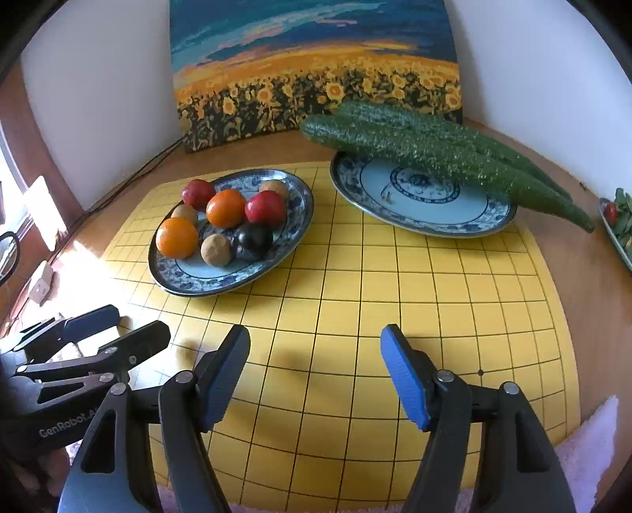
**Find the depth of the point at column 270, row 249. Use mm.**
about 156 millimetres

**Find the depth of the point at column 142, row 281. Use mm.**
about 176 millimetres

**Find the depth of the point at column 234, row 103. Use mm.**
about 317 millimetres

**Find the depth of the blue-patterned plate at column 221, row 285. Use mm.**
about 147 millimetres

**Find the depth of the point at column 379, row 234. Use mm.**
about 173 millimetres

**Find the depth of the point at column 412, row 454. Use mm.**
about 83 millimetres

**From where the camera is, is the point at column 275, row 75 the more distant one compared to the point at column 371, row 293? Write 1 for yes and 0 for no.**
1

